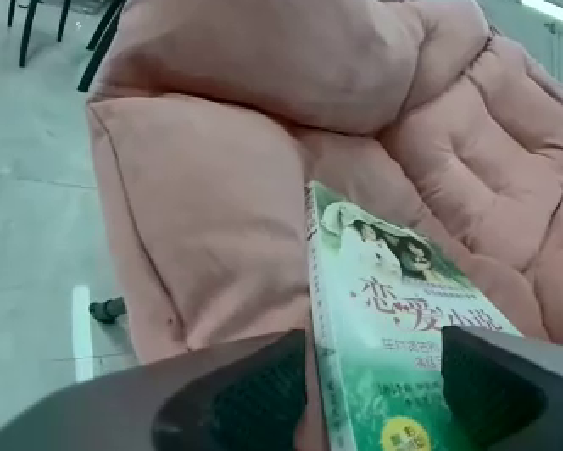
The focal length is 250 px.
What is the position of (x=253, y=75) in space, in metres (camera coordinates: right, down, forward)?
(-0.023, -0.096, 0.159)

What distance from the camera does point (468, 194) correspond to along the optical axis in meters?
0.357

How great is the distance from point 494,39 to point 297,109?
0.588 m

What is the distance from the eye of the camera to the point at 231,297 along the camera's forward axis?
4.62 inches

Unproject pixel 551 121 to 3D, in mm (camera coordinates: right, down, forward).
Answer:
(538, -221, 308)

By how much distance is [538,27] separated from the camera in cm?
171.5

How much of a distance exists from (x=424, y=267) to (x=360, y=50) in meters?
0.199

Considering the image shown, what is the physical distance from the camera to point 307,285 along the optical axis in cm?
13.7

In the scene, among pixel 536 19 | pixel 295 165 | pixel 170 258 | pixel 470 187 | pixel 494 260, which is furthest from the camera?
pixel 536 19

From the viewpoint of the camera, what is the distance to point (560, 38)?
58.90 inches

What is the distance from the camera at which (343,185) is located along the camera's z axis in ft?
0.811

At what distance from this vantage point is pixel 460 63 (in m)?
0.369

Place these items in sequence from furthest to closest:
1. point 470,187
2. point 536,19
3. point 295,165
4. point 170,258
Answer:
1. point 536,19
2. point 470,187
3. point 295,165
4. point 170,258

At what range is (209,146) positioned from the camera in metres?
0.134

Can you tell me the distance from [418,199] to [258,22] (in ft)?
0.982

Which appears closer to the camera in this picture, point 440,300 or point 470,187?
point 440,300

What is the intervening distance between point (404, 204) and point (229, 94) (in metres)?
0.241

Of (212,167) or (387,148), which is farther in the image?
(387,148)

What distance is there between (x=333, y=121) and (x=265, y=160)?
13.2 cm

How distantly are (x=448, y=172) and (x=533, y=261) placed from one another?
0.223 m

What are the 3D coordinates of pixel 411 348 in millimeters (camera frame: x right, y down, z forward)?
(52, 55, 96)

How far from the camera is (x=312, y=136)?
0.249m

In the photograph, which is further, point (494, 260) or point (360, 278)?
point (494, 260)
